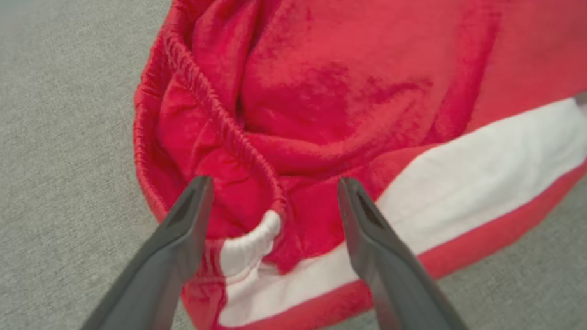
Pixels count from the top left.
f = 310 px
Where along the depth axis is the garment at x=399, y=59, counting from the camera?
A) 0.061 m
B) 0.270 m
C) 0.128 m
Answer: C) 0.128 m
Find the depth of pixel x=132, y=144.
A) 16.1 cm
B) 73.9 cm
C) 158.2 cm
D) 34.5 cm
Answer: A) 16.1 cm
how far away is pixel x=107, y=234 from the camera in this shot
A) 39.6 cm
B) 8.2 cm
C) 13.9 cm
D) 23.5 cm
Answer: C) 13.9 cm
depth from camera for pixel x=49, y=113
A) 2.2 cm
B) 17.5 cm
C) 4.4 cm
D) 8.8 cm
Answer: B) 17.5 cm
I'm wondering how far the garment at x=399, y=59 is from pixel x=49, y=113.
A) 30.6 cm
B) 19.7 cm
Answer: B) 19.7 cm
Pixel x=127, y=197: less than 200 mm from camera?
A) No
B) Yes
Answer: B) Yes
